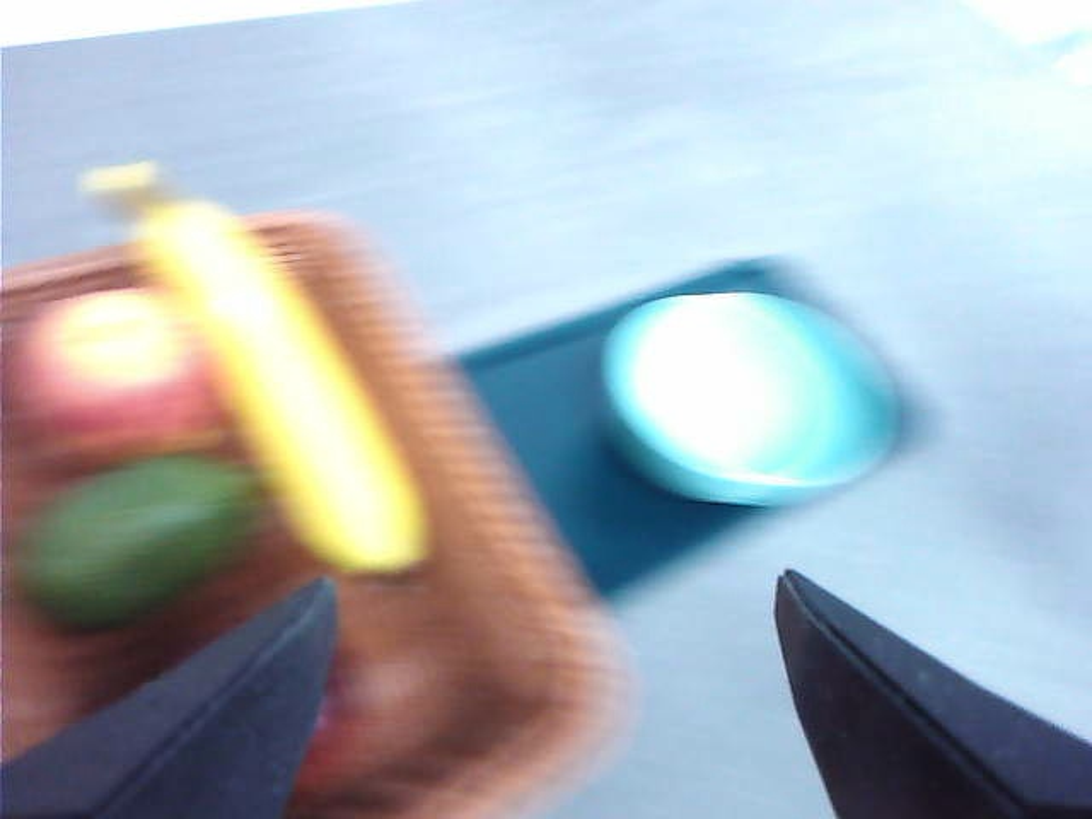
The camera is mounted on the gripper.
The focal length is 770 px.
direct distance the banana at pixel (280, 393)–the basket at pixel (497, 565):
12.0 cm
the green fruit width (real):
5.4 cm
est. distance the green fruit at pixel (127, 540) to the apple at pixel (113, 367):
6.9 cm
